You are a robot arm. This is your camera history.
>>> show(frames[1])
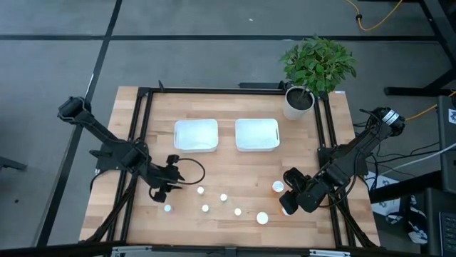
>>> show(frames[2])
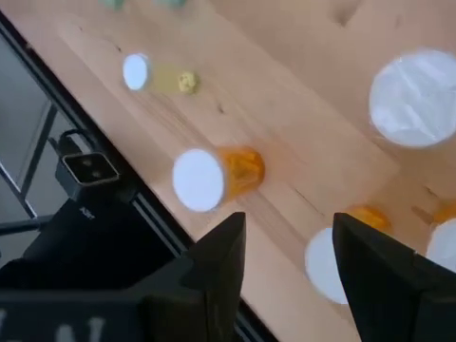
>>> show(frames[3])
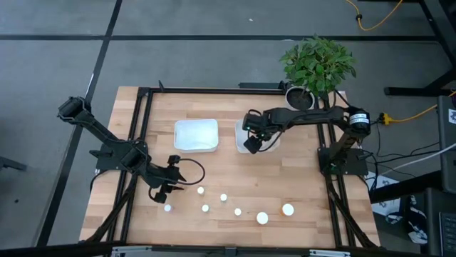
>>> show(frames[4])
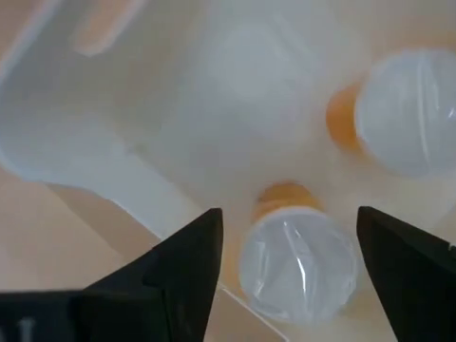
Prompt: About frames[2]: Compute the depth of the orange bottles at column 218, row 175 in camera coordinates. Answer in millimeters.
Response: Approximately 203 mm.

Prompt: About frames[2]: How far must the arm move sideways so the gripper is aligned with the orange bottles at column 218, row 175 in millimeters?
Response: Should be 41 mm to the left.

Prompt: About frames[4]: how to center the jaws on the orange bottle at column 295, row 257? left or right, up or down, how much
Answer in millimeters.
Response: I'd say 1 mm to the right and 12 mm down.

